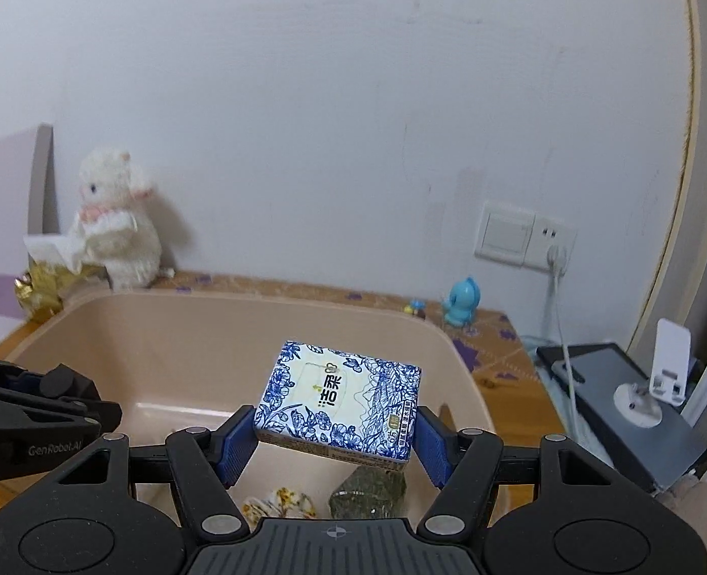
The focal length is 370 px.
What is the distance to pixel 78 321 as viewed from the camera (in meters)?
0.248

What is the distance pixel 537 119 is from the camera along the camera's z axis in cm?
49.6

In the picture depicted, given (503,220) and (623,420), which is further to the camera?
(503,220)

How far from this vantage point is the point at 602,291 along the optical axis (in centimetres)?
59.7

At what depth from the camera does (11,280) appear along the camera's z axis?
530 millimetres

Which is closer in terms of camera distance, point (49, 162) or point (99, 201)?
point (99, 201)

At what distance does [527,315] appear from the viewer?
2.052 feet

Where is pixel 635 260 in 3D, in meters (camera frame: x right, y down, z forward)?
(0.530, -0.065, 0.567)

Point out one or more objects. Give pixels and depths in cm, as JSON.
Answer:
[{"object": "beige bin", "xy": [186, 326], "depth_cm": 29.1}]

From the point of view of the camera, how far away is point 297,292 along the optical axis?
589 millimetres

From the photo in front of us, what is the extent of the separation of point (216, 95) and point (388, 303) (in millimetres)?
427

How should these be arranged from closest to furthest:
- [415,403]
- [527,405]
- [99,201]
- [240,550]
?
[240,550] → [415,403] → [527,405] → [99,201]

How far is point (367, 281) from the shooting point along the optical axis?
0.621m

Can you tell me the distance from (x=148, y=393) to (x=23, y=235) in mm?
516

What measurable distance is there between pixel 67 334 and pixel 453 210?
525 millimetres

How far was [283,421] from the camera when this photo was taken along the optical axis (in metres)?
0.126

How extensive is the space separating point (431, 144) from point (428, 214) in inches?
4.29

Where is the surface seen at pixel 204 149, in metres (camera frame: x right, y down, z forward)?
(-0.232, -0.225, 0.545)
